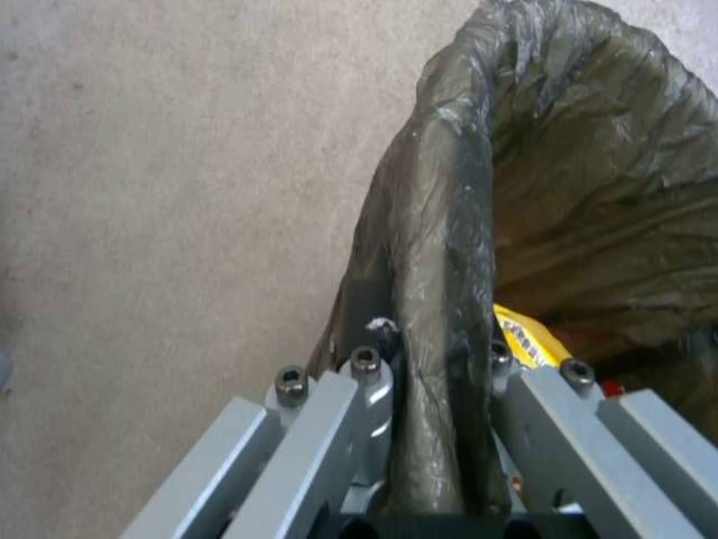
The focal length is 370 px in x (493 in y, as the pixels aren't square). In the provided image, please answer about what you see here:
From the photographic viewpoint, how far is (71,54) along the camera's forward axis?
1.645 ft

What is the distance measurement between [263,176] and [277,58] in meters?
0.156

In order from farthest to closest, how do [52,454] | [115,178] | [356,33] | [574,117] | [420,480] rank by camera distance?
[356,33], [115,178], [52,454], [574,117], [420,480]

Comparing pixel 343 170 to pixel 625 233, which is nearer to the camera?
pixel 625 233

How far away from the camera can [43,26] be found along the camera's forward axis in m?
0.514

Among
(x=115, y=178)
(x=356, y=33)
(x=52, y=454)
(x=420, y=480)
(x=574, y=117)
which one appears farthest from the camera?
(x=356, y=33)

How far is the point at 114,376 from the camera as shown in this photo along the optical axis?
0.375 meters

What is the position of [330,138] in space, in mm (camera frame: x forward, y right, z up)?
(485, -40, 133)

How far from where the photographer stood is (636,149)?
0.184 meters

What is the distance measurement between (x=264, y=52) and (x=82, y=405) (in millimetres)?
402

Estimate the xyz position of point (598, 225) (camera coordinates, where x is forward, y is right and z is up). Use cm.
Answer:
(20.7, 13.6, 2.0)

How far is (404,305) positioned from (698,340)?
0.202m

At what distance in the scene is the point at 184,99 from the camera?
48.7 centimetres

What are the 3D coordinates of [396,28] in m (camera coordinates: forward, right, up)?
(0.566, 0.057, 0.283)

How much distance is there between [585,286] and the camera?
0.225 m

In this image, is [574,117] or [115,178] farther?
[115,178]

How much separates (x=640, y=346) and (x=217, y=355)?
366 millimetres

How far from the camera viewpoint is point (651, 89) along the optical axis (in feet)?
0.562

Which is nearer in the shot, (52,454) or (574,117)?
(574,117)

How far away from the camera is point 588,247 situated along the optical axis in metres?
0.214

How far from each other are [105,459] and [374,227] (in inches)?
13.82

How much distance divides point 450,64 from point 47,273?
18.48 inches

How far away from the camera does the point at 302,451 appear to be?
75 mm
